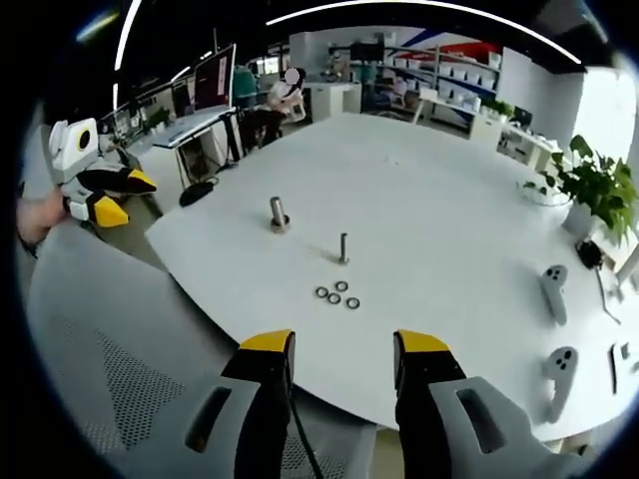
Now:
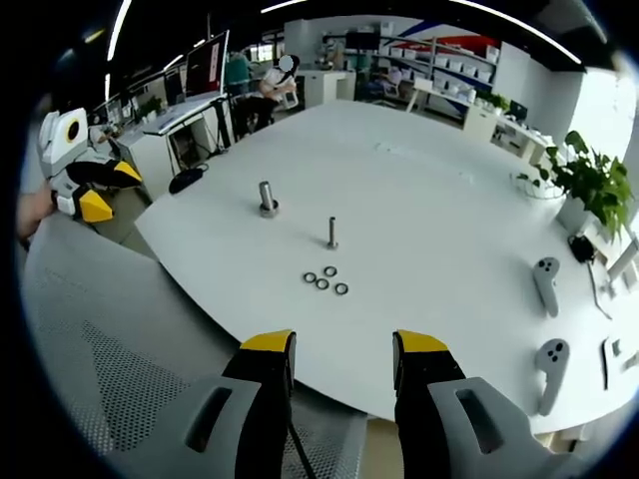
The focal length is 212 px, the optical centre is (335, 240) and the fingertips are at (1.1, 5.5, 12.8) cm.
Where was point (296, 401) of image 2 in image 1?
[305, 412]
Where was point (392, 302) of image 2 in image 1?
[402, 315]
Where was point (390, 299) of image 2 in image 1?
[400, 312]
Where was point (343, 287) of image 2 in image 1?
[354, 301]
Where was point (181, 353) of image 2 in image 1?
[190, 363]
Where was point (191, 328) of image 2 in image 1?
[201, 340]
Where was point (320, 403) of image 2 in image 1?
[330, 414]
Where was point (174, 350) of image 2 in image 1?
[183, 360]
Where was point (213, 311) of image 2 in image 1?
[223, 324]
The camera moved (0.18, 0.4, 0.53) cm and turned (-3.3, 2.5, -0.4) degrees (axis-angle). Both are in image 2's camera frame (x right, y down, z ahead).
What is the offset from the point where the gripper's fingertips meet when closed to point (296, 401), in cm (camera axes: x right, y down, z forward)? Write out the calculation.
In image 1: (305, 412)
Lens distortion: too large to triangulate
Estimated depth ≈ 18.4 cm
Right of the camera ≈ -4.5 cm
Down from the camera ≈ 18.2 cm
From the fingertips = (right, down, depth) - fingertips = (-4.5, 18.2, 18.4) - (1.1, 5.5, 12.8) = (-5.6, 12.7, 5.6) cm
Between the fingers? no
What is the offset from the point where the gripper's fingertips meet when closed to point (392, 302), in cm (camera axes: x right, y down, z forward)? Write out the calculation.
In image 1: (402, 315)
Lens distortion: small
Corrected for the turn = (402, 315) rotated by (3.3, -2.5, 0.4) degrees = (390, 301)
Parallax in x = 390 - 392 = -2 px, too small to triangulate
Estimated depth ≈ 26.8 cm
Right of the camera ≈ 7.7 cm
Down from the camera ≈ 8.4 cm
From the fingertips = (right, down, depth) - fingertips = (7.7, 8.4, 26.8) - (1.1, 5.5, 12.8) = (6.6, 2.9, 14.0) cm
Between the fingers? no
